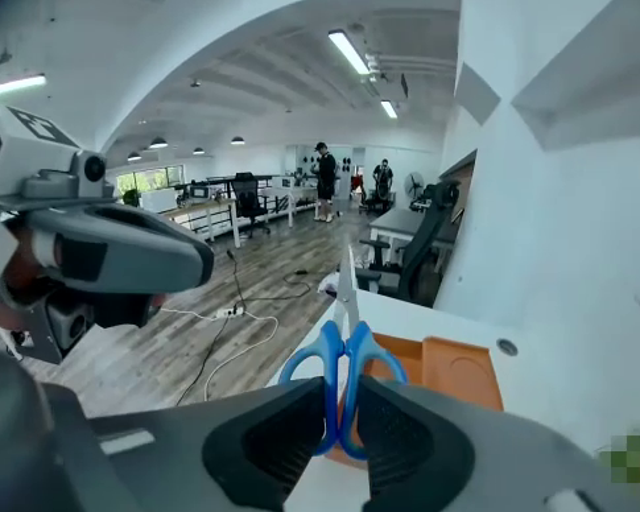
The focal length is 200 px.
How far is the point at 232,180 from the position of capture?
353.0 cm

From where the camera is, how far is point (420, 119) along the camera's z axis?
419.0 centimetres

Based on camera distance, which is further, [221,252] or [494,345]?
[221,252]

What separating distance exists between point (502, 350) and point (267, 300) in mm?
1830

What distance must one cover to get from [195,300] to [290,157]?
14.804 ft

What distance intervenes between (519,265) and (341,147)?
5.209 metres

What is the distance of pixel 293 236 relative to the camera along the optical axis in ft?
12.034

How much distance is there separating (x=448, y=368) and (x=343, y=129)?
5599 mm

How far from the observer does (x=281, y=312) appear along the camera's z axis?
5.700ft

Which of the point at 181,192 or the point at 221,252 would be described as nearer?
the point at 181,192

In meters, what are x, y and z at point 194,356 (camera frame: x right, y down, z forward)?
(-0.920, 0.689, 1.225)

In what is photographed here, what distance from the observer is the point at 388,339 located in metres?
0.369

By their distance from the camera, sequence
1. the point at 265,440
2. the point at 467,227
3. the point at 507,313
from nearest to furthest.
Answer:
1. the point at 265,440
2. the point at 507,313
3. the point at 467,227

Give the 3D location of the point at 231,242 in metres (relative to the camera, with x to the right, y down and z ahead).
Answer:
(-1.502, -0.254, 3.340)

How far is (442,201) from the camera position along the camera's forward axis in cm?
91.4

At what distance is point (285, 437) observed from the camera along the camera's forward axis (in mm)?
61

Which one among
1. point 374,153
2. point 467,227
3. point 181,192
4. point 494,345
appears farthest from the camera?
point 374,153

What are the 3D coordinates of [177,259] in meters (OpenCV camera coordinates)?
(-0.067, 0.000, 0.086)

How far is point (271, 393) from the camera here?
0.071 metres

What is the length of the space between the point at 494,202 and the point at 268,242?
3.166 meters

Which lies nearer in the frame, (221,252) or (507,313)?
(507,313)

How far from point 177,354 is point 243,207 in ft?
9.593

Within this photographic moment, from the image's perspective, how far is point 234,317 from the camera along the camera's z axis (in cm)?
163.7
